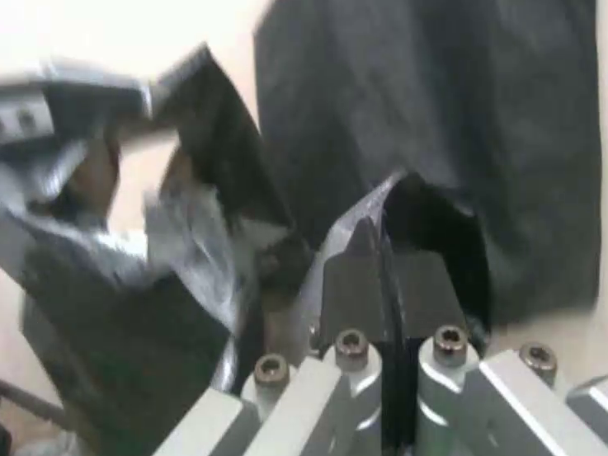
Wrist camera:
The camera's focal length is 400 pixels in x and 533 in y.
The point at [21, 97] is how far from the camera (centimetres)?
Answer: Roughly 14.9cm from the viewpoint.
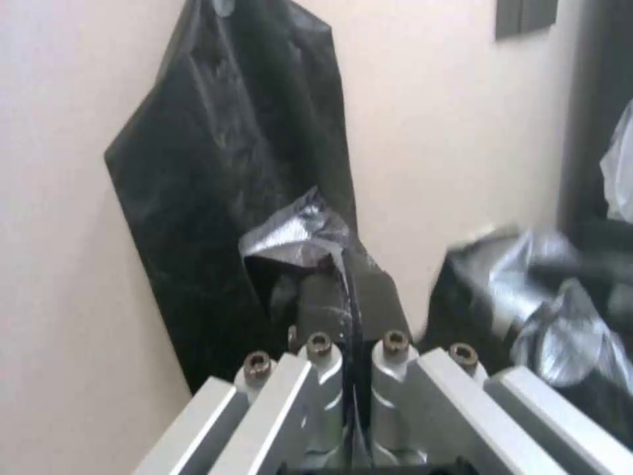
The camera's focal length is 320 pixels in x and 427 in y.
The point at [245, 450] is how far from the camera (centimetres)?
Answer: Roughly 6.9cm from the viewpoint.
